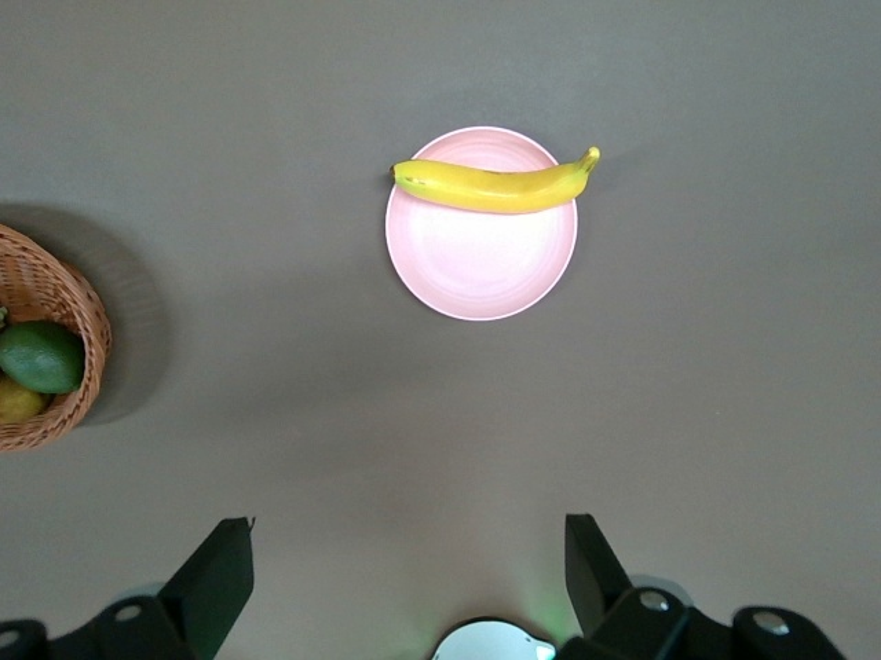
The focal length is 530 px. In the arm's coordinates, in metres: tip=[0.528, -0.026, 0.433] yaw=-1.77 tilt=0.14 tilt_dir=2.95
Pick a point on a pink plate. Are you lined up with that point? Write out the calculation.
Pink plate: at (478, 267)
Spot straight below the gripper: (428, 287)
Gap right in the image ≈ 0.053 m
Gap up in the image ≈ 0.020 m
Image right, in the arm's axes = (cos(yaw), sin(yaw)) = (cos(-1.77), sin(-1.77)) = (-0.198, -0.980)
Image up, in the arm's axes = (-sin(yaw), cos(yaw)) = (0.980, -0.198)
Move = gap right × image right + gap up × image up = 0.053 × (-0.198, -0.980) + 0.020 × (0.980, -0.198) = (0.009, -0.056) m
New position = tip + move = (0.528, -0.026) + (0.009, -0.056) = (0.537, -0.082) m
Length of the move = √(0.009² + (-0.056)²) = 0.057 m
Lined up (within 0.02 m)? 0.057 ≥ 0.02, so no
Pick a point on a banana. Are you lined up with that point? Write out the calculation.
Banana: at (448, 184)
Spot straight below the gripper: (428, 287)
Gap right in the image ≈ 0.021 m
Gap up in the image ≈ 0.106 m
Image right, in the arm's axes = (cos(yaw), sin(yaw)) = (cos(-1.77), sin(-1.77)) = (-0.198, -0.980)
Image up, in the arm's axes = (-sin(yaw), cos(yaw)) = (0.980, -0.198)
Move = gap right × image right + gap up × image up = 0.021 × (-0.198, -0.980) + 0.106 × (0.980, -0.198) = (0.100, -0.042) m
New position = tip + move = (0.528, -0.026) + (0.100, -0.042) = (0.628, -0.068) m
Length of the move = √(0.100² + (-0.042)²) = 0.108 m
Lined up (within 0.02 m)? 0.108 ≥ 0.02, so no
